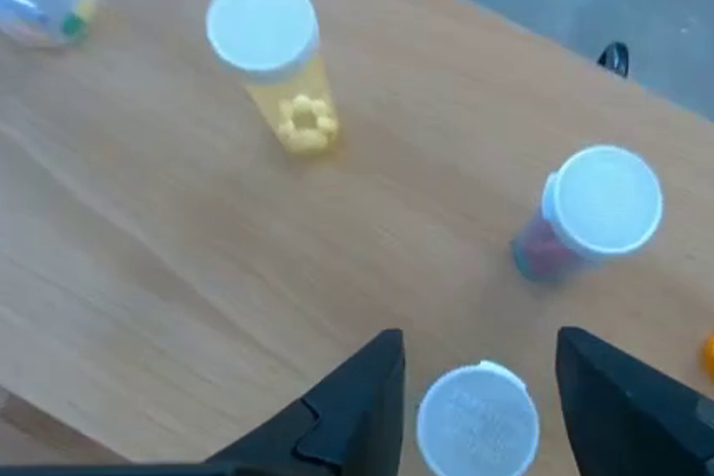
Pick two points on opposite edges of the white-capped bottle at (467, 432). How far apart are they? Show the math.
True size ≈ 2.7 cm
Endpoints: (417, 447), (537, 412)
Size in pixels = √((537 − 417)² + (447 − 412)²) = 125 px
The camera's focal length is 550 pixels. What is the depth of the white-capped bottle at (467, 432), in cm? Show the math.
Depth = focal length × true size ÷ size in pixels = 550 × 2.7 ÷ 125 = 11.9 cm
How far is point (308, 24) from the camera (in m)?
0.133
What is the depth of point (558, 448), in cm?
17.5
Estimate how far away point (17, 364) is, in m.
0.174
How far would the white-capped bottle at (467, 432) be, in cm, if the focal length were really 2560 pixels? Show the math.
Depth = focal length × true size ÷ size in pixels = 2560 × 2.7 ÷ 125 = 55.3 cm
